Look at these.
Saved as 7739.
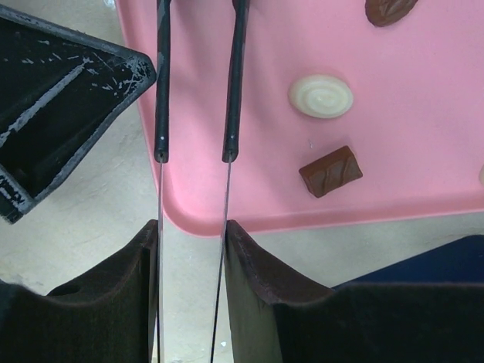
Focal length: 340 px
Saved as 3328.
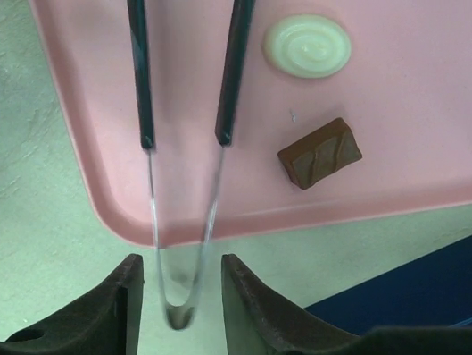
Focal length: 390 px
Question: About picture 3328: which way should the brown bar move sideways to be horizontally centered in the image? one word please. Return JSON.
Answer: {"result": "left"}

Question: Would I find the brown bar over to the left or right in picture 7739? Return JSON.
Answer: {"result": "right"}

